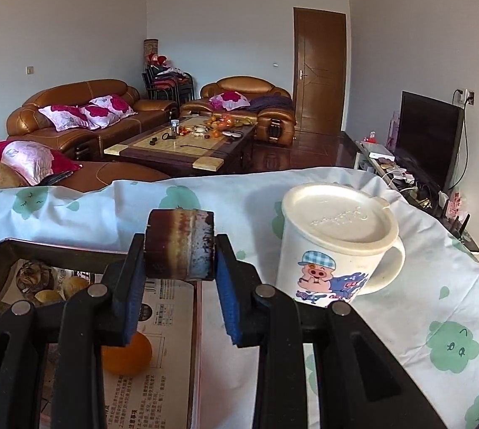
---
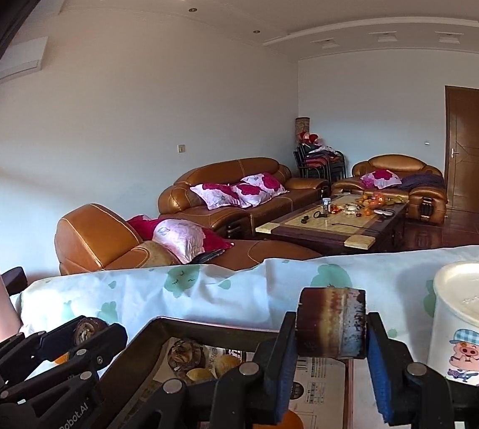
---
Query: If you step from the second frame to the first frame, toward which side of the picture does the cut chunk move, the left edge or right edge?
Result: left edge
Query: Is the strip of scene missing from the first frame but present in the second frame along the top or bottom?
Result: top
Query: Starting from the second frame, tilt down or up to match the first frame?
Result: down
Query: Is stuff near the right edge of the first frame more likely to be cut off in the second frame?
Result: yes
